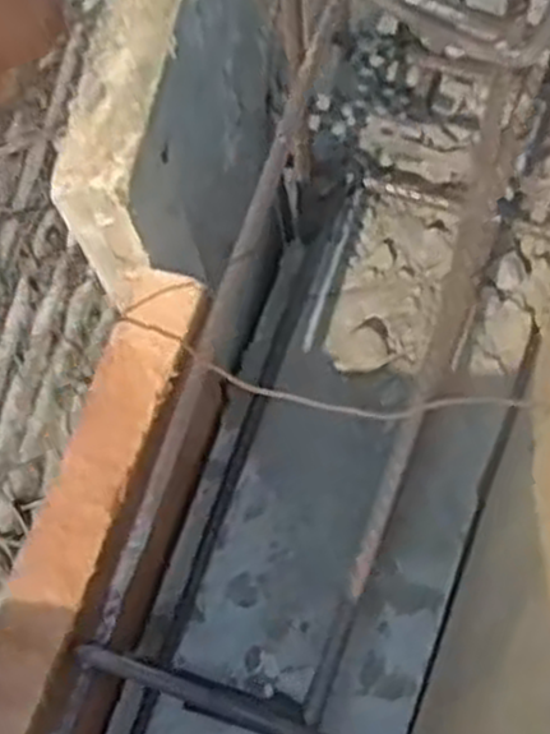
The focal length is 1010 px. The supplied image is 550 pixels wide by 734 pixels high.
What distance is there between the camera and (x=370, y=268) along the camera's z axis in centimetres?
38.7

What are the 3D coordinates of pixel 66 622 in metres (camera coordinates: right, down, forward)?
(-0.049, 0.060, 0.235)

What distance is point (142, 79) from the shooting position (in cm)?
24.5

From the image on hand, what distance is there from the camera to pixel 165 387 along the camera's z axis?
25.5 centimetres

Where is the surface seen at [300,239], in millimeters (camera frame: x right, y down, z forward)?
(10, -48, 395)

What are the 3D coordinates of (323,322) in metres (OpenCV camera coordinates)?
(0.019, -0.016, 0.384)

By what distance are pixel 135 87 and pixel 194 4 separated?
0.110 ft

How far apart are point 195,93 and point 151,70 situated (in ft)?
0.099

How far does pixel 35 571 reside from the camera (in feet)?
0.785

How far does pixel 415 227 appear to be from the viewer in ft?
1.277

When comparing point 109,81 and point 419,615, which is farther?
point 419,615

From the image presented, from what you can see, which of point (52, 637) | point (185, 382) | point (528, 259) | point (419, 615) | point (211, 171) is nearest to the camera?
point (52, 637)

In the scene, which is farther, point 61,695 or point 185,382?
point 185,382

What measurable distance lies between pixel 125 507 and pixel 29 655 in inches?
1.62

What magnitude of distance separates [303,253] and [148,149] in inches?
5.96

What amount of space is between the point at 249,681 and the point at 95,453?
0.436 ft

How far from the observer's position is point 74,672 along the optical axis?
237mm

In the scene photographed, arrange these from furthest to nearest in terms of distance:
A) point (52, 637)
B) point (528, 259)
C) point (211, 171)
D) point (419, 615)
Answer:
point (528, 259) > point (419, 615) > point (211, 171) > point (52, 637)

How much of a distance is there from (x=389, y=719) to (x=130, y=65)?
22.4cm

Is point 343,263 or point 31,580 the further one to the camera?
point 343,263

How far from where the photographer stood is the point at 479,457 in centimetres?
36.5

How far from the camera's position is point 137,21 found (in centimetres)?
24.9

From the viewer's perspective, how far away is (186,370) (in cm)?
26.1
